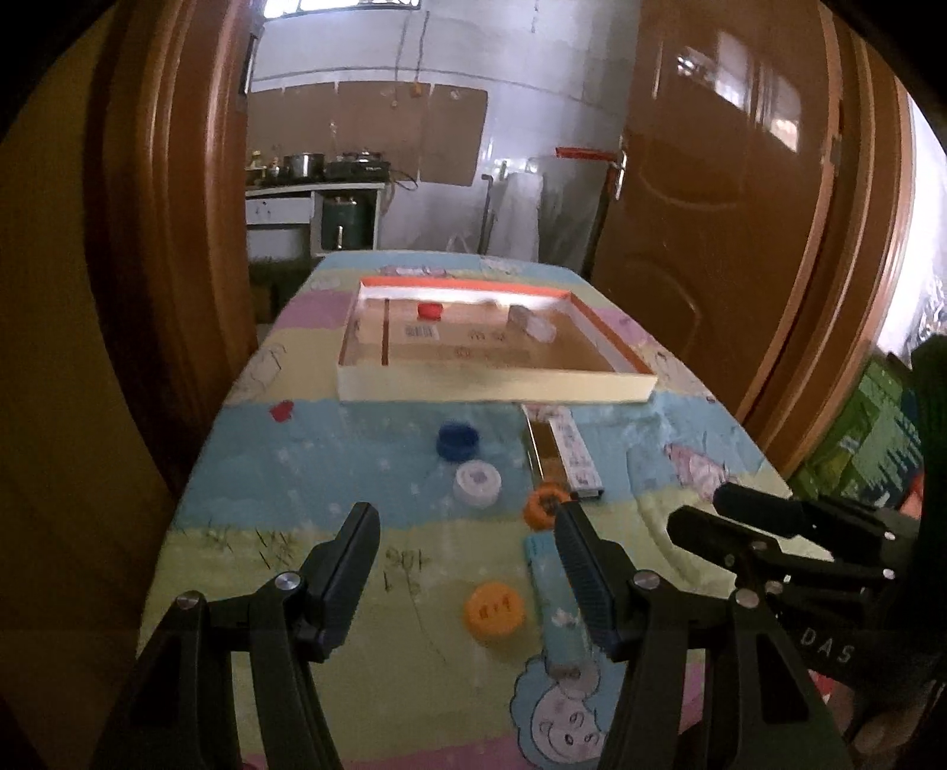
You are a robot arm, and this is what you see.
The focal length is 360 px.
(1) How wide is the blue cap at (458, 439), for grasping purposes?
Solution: About 2.9 centimetres.
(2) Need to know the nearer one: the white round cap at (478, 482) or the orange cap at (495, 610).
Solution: The orange cap is nearer.
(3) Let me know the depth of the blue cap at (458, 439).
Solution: It's 25.4 centimetres away.
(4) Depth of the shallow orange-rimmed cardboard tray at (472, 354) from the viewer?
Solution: Close to 36.0 centimetres.
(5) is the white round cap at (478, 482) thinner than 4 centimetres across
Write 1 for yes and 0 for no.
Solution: 1
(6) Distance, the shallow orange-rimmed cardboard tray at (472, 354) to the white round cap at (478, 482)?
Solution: Estimated: 17.1 centimetres.
